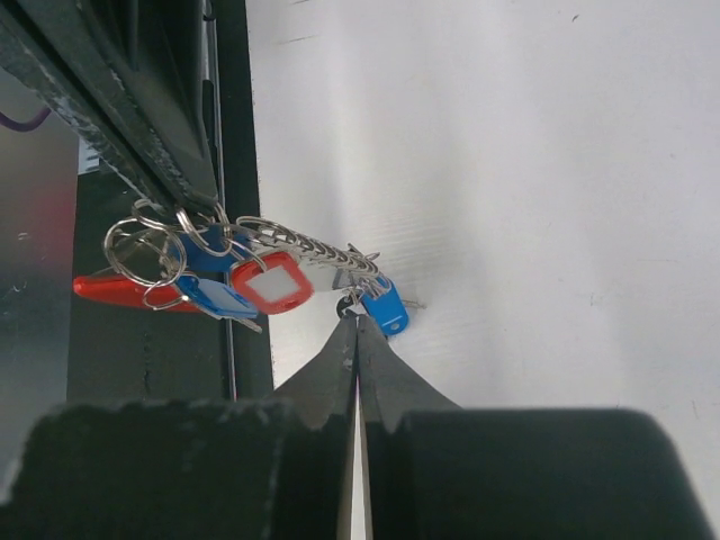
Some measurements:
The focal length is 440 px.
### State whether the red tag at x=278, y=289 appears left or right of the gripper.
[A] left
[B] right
A

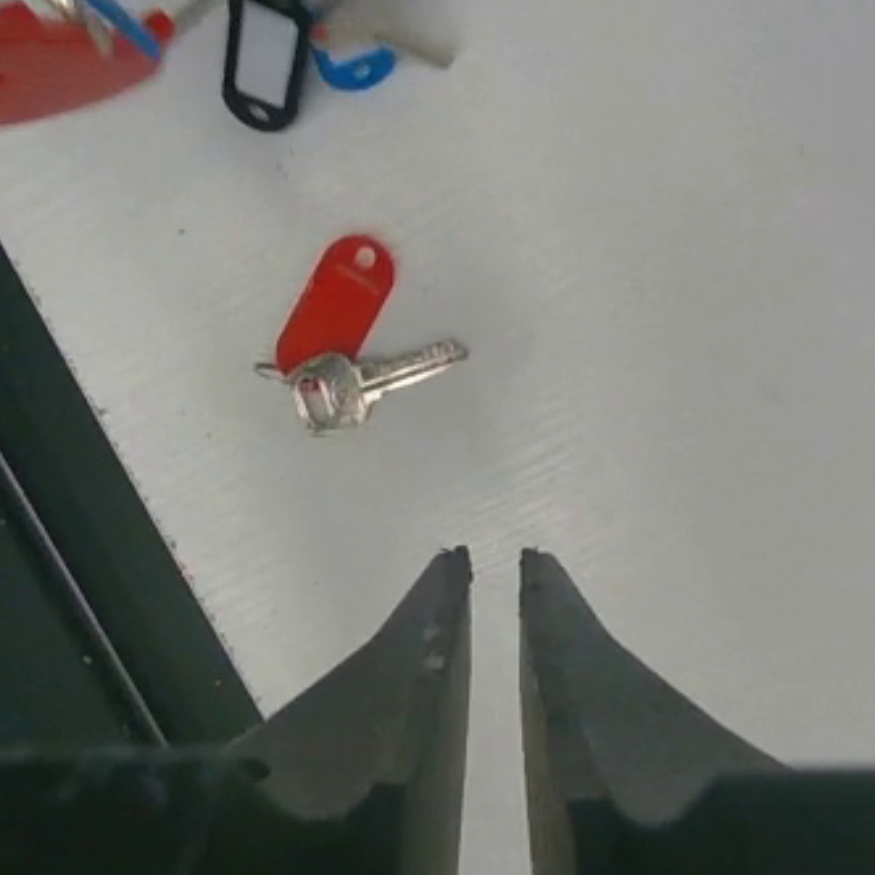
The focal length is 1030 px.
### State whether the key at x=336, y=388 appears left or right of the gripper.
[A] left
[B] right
A

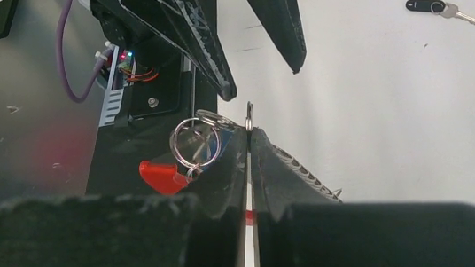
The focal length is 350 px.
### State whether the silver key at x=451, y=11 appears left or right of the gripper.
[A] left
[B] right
B

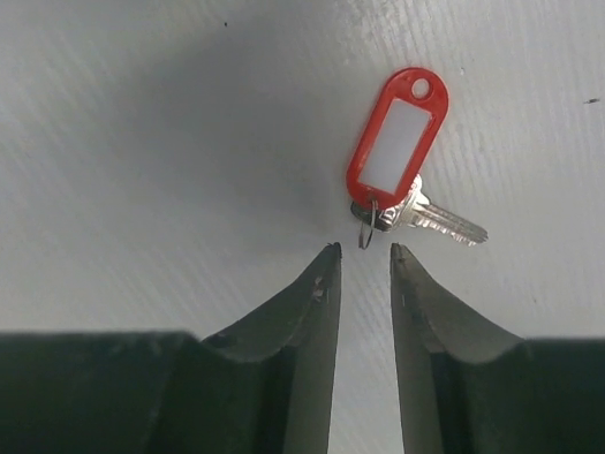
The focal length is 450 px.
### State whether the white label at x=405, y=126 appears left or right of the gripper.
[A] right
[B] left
A

